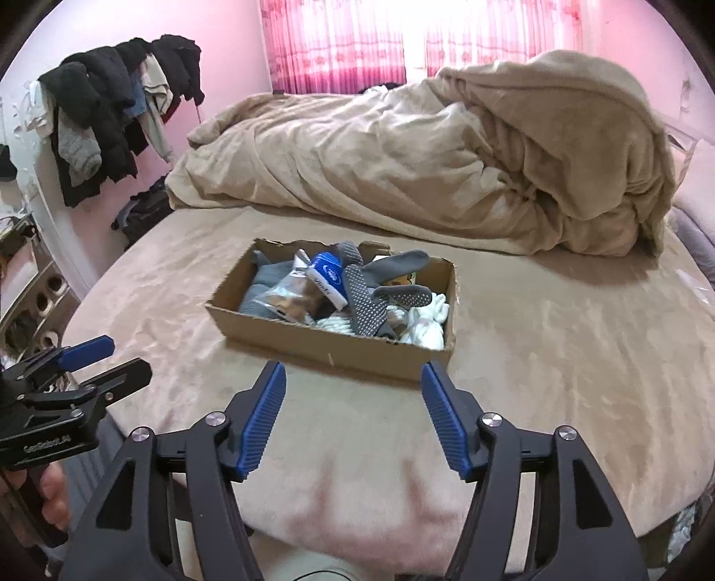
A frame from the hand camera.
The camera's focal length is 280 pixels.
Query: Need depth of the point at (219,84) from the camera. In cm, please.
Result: 162.7
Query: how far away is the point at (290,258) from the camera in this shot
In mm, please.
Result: 349
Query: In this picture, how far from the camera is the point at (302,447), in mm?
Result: 226
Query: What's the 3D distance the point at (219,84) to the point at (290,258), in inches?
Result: 93.8
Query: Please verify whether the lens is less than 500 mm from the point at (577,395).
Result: yes
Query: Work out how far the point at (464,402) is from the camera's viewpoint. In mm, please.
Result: 87
